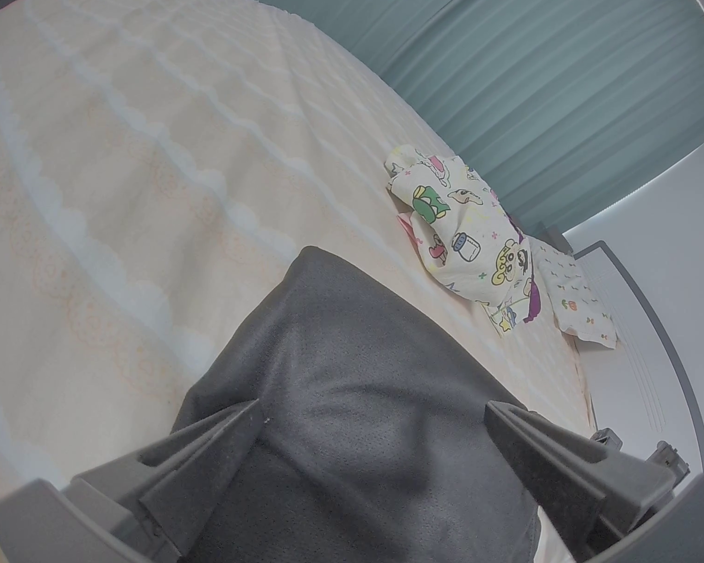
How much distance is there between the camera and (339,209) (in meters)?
0.198

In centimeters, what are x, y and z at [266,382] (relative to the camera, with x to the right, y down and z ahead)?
(-3.5, 4.1, 9.1)

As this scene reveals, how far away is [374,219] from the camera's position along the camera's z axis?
0.227 m

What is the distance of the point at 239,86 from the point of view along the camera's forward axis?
19.4cm

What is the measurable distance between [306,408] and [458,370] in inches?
3.84

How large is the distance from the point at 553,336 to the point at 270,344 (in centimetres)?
85.3

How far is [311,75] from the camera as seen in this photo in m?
0.333

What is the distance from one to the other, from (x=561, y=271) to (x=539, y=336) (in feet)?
2.590

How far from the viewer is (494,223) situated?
22.9 centimetres

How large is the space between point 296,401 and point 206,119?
0.203 meters

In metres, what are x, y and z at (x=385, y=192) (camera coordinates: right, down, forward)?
(0.038, -0.104, 0.272)

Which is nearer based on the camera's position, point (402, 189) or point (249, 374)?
point (249, 374)

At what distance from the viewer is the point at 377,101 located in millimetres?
534

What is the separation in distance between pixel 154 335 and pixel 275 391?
55 mm

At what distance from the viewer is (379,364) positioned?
0.115m

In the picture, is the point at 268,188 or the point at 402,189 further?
the point at 402,189

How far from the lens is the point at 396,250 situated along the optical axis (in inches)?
8.83

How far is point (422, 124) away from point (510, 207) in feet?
3.486

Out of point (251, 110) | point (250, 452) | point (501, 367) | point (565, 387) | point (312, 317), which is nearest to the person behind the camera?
point (250, 452)

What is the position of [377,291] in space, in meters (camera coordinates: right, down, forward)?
(0.014, 0.005, 0.135)

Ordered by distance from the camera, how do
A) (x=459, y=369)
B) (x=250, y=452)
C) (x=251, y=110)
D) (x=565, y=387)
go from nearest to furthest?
(x=250, y=452) → (x=459, y=369) → (x=251, y=110) → (x=565, y=387)

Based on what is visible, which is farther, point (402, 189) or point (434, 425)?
point (402, 189)

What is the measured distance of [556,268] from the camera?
37.61 inches
